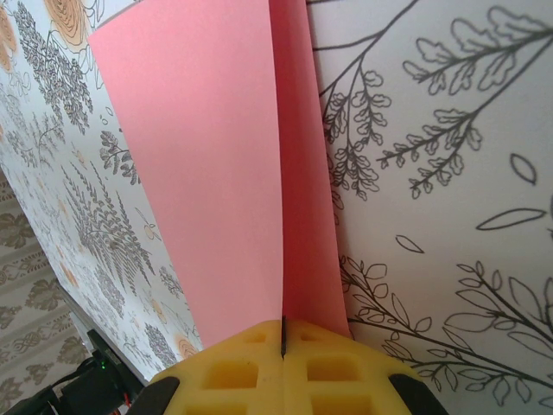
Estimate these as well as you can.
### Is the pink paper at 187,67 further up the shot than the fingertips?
Yes.

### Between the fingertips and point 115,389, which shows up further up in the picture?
The fingertips.

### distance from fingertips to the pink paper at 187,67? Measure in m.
~0.078 m.

